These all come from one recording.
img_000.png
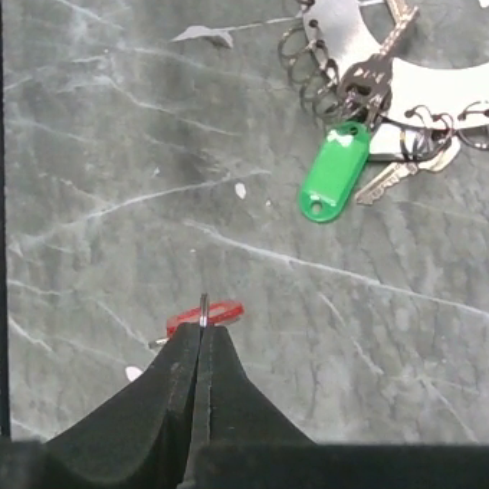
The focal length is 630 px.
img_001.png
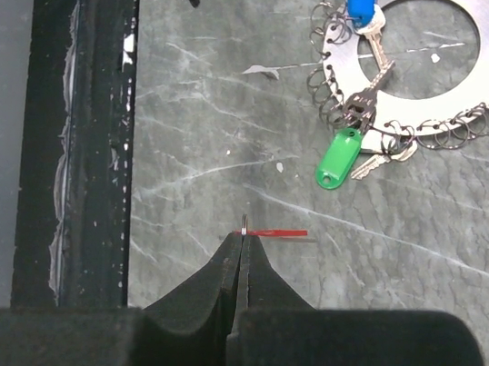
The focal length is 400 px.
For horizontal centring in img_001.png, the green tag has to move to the left.
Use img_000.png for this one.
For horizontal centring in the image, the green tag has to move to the left.
